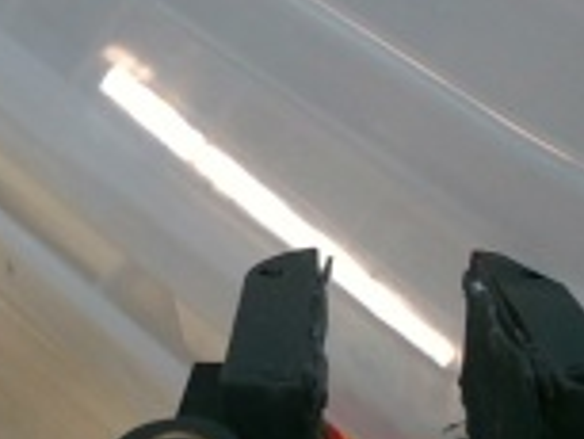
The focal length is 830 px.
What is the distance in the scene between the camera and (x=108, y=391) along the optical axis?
271mm

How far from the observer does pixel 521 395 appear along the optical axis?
0.262 feet

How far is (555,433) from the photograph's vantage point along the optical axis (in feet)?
0.243

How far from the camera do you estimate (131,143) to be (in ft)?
1.075

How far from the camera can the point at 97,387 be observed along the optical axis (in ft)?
0.891

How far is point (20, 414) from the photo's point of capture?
10.48 inches

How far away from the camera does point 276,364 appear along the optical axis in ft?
0.259

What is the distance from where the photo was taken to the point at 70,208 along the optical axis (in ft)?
1.059

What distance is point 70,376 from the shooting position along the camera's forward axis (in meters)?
0.274
